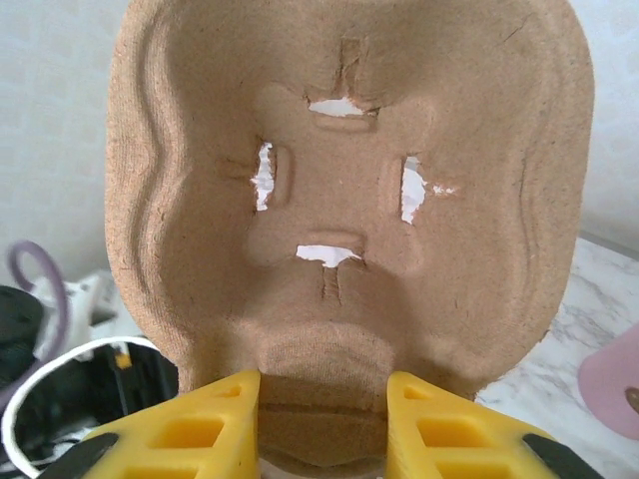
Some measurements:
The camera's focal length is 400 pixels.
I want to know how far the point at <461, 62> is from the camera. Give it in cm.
About 9.4 cm.
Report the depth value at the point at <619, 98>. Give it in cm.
About 47.3 cm.
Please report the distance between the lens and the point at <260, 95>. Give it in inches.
About 4.3 in.
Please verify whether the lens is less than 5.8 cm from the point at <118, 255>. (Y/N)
N.
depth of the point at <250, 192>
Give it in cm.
About 11.5 cm.
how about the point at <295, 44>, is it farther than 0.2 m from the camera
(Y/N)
N.
